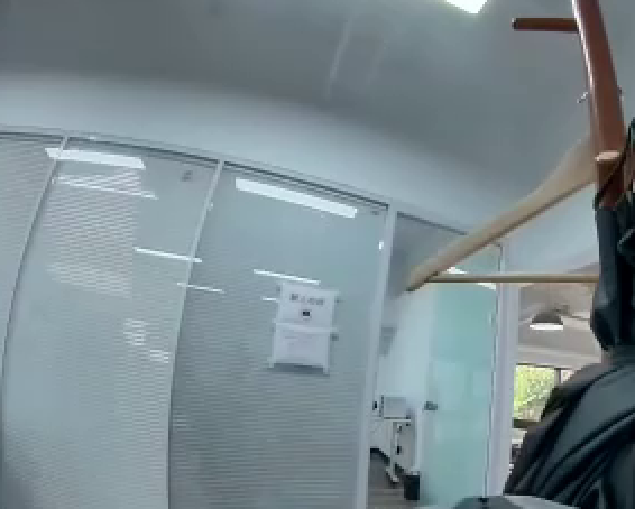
is there a rack here
Yes or no? yes
Let me know the depth of the surface at [378, 341]. Use feet. Digits only. 6.7
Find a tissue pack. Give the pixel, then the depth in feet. can't see any tissue pack
